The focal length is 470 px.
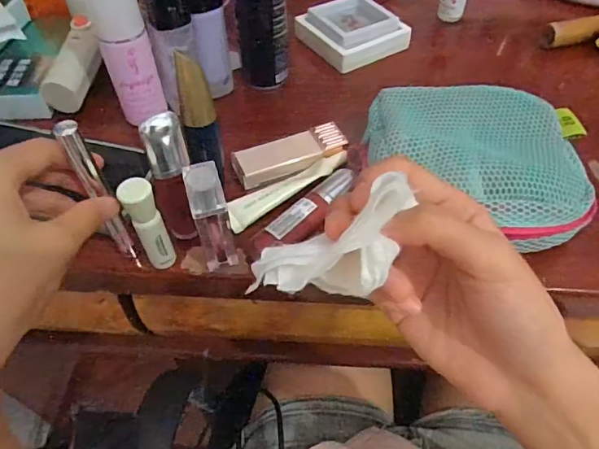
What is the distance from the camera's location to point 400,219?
197 millimetres

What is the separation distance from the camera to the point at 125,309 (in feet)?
1.32

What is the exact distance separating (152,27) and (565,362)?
0.35m

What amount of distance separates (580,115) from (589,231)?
12.7 cm

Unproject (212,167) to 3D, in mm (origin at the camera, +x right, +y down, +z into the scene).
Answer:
(-51, -33, 272)

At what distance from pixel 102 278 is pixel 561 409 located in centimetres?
30.7

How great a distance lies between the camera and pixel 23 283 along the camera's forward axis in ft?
0.65

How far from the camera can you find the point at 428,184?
0.21 metres

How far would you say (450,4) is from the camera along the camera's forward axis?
0.51m

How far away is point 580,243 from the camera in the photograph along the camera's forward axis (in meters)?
0.52

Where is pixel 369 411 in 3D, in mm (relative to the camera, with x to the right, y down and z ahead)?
(72, 192, 479)

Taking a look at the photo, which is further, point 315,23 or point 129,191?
point 315,23

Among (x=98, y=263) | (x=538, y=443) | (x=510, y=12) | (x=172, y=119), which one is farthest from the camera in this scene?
(x=510, y=12)

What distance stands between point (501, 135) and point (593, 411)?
0.20 meters

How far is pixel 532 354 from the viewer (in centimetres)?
19.6

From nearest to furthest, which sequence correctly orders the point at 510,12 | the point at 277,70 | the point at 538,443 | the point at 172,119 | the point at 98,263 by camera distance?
the point at 538,443 < the point at 172,119 < the point at 98,263 < the point at 277,70 < the point at 510,12

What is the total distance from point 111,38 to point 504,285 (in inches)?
12.75

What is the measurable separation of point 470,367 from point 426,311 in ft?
0.10

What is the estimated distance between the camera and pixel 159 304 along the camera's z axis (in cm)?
39.2

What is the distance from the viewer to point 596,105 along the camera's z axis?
0.49 m

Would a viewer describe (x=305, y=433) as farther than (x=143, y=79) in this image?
Yes

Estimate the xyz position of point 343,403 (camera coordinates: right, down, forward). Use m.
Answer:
(0.044, 0.182, 0.472)

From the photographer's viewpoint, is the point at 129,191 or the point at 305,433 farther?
the point at 305,433
